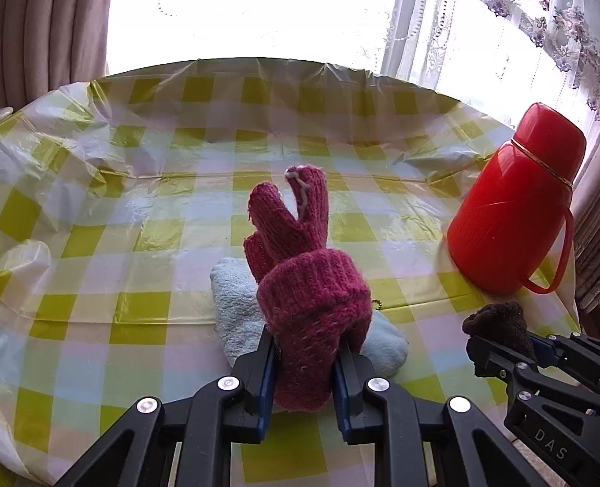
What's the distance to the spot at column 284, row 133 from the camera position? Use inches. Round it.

approximately 19 inches

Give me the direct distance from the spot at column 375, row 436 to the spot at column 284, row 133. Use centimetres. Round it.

approximately 50 centimetres

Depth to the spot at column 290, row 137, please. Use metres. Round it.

approximately 0.48 metres

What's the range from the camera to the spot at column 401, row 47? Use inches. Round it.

approximately 21 inches

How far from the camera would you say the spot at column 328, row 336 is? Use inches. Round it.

approximately 4 inches

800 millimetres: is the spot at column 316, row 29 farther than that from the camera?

no

